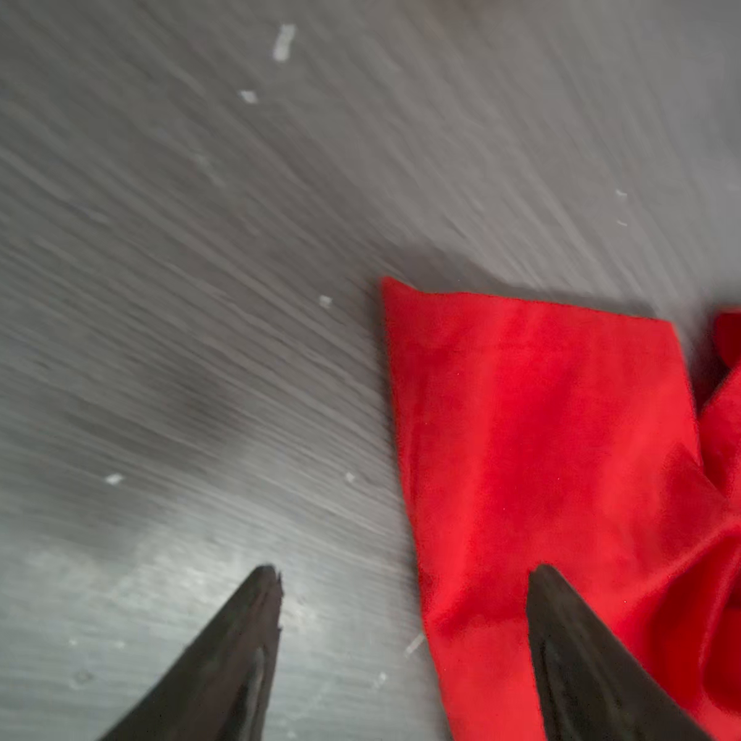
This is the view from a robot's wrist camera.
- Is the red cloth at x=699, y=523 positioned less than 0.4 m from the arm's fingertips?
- Yes.
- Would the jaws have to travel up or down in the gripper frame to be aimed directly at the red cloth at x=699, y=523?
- Down.
